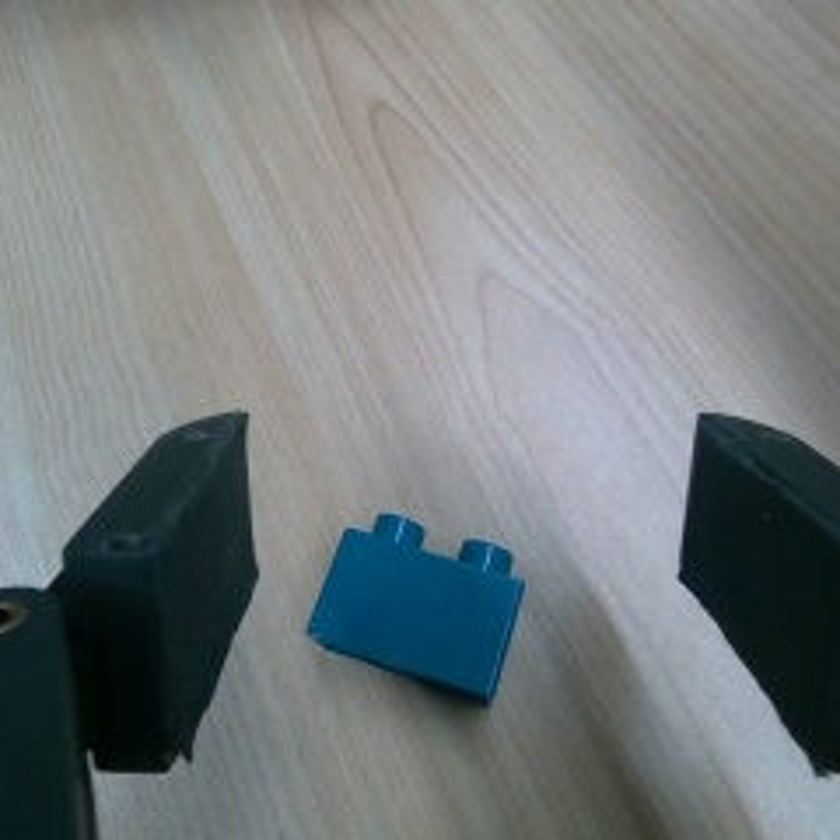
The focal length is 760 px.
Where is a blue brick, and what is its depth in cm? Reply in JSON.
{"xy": [418, 607], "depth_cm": 12.3}
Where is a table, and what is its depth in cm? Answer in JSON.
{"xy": [404, 225], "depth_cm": 17.4}
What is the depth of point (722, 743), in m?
0.12
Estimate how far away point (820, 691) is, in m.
0.07
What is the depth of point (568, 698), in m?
0.13
